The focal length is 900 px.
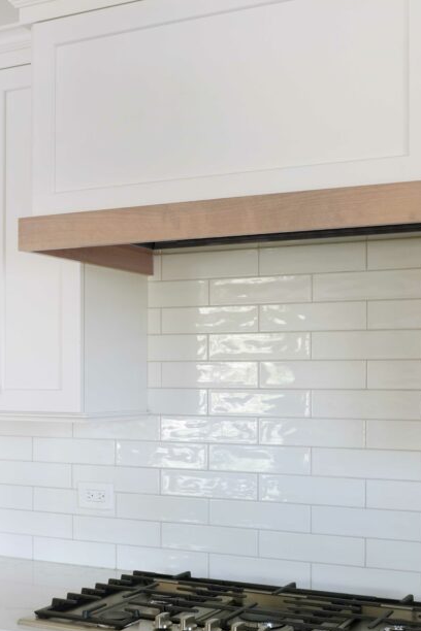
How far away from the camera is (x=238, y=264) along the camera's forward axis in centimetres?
252

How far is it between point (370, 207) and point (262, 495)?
3.26 feet

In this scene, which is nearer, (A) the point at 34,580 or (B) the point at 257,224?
(B) the point at 257,224

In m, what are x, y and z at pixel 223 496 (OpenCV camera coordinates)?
(0.04, 0.51, 2.51)

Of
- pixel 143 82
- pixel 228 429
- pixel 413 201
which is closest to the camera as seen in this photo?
pixel 413 201

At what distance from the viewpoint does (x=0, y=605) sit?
7.54 ft

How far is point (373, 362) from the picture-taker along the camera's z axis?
2.32m

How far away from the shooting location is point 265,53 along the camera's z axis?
1.97 meters

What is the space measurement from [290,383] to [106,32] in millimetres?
994

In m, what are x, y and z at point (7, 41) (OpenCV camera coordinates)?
(-0.55, -0.74, 2.53)

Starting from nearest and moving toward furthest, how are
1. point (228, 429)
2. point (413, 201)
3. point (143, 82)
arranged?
point (413, 201) → point (143, 82) → point (228, 429)

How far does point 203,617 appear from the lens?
2.06 m

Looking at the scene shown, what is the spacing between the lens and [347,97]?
1862 millimetres

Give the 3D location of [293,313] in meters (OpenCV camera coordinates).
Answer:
(0.22, 0.00, 2.43)

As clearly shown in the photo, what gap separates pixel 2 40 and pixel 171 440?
47.3 inches

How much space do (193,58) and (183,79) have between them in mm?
52

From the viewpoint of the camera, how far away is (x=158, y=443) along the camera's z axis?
8.65 ft

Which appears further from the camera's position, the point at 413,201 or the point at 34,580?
the point at 34,580

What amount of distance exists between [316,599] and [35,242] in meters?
1.12

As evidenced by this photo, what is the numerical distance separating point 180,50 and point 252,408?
38.0 inches

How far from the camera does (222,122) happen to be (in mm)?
2001

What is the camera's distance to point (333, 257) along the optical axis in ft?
7.81

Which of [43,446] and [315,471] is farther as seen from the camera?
[43,446]
